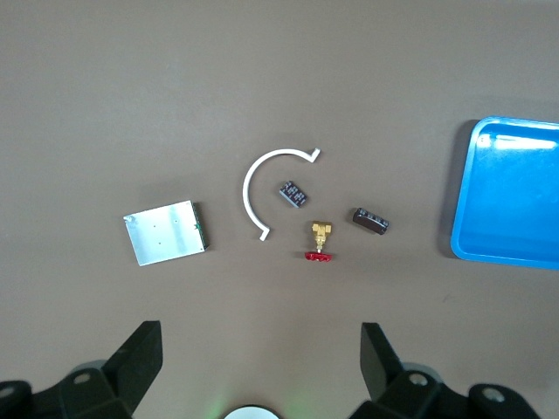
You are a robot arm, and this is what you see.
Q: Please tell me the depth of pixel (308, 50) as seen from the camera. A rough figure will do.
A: Roughly 61 centimetres.
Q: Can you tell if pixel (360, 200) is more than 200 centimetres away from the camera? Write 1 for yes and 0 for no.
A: 0
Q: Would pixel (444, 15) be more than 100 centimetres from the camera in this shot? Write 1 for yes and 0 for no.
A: 0
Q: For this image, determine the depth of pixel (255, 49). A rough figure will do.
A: Roughly 61 centimetres.
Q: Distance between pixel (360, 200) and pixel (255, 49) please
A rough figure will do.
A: 34 centimetres or so.
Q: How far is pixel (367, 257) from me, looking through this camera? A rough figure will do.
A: Roughly 67 centimetres from the viewpoint.
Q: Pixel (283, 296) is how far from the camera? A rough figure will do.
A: Depth: 68 centimetres.
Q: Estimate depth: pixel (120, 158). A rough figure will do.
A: Its depth is about 64 centimetres.
